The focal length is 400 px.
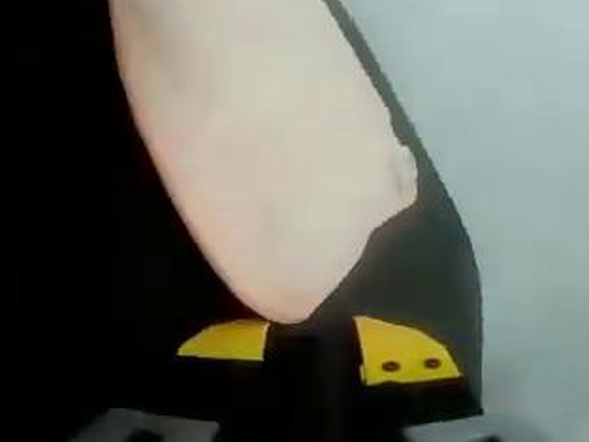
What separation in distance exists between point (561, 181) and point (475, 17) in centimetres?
29.7

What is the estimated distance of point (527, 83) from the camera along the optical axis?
1.666 feet

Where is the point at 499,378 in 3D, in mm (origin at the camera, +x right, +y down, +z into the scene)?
(372, 319, 640)

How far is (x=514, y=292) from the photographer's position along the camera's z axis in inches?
23.49

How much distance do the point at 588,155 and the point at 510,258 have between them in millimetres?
210

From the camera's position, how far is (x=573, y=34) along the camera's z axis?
45.3 cm

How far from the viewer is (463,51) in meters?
0.54

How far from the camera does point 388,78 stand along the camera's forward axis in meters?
0.60

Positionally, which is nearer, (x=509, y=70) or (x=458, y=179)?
(x=509, y=70)

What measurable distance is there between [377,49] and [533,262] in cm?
44.3

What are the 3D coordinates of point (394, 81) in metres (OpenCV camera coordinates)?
(0.162, -0.222, 0.599)

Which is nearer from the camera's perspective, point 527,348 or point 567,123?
point 567,123

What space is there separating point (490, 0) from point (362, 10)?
218 millimetres

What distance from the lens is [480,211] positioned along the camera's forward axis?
1.943 feet

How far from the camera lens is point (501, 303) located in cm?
61.1

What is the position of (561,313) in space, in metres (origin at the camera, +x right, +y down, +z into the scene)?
(0.450, 0.186, 0.565)

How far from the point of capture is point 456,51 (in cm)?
54.3

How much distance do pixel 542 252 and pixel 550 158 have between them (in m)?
0.15

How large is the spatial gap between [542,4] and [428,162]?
32.0cm

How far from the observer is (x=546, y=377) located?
23.54 inches

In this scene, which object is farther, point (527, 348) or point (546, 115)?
point (527, 348)
